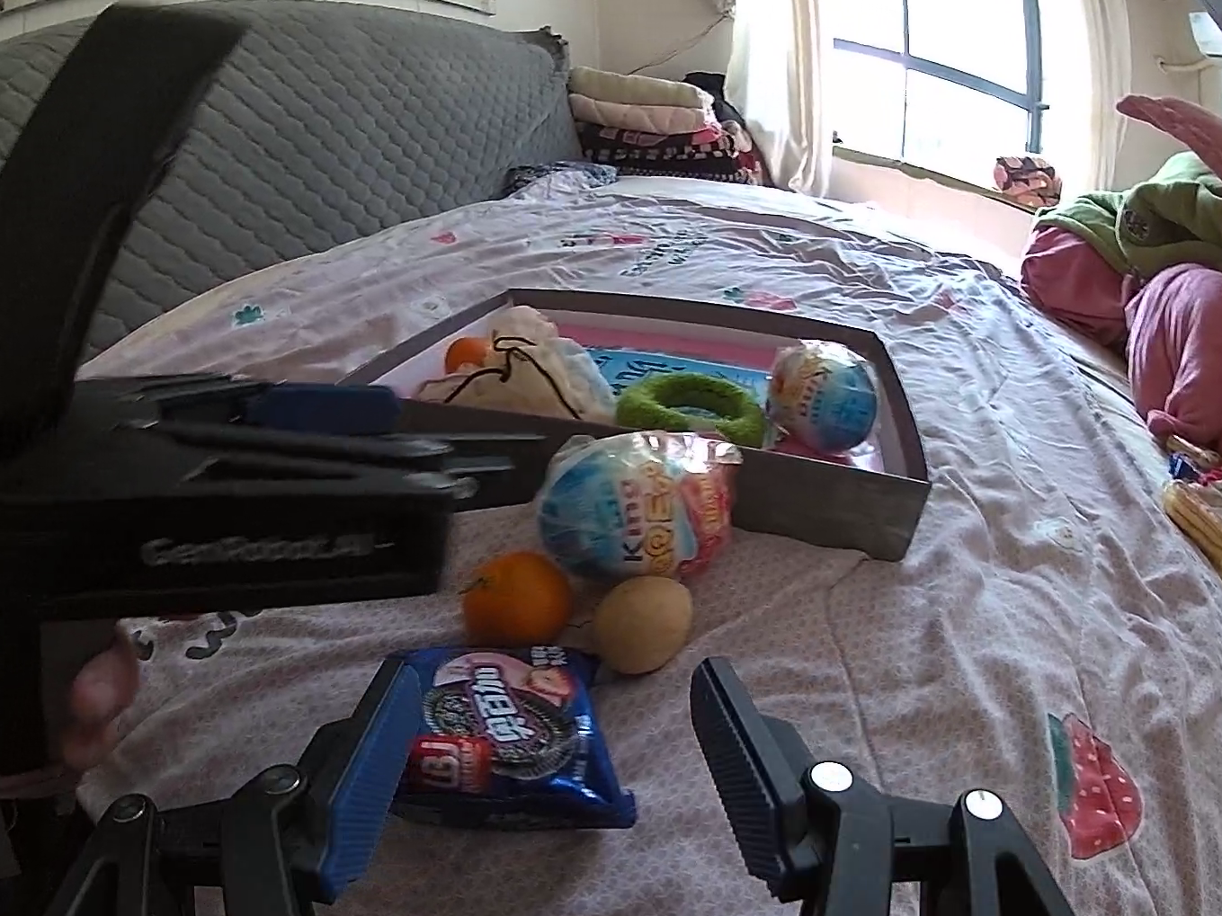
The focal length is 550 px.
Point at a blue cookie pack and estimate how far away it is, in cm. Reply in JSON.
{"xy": [507, 734], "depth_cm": 13.1}
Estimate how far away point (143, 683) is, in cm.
17.1
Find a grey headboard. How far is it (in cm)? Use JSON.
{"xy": [341, 132], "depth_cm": 78.6}
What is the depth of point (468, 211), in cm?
87.0
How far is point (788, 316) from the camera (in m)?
0.365
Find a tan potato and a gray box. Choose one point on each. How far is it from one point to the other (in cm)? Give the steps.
Tan potato: at (644, 624), depth ≈ 16.5 cm
Gray box: at (835, 501), depth ≈ 20.0 cm
Gap in the image plane ≈ 9.3 cm
Depth gap = 20.0 - 16.5 = 3.5 cm
Straight-line distance = √(gap in the image plane² + depth gap²) = √(9.3² + 3.5²) = 9.9 cm
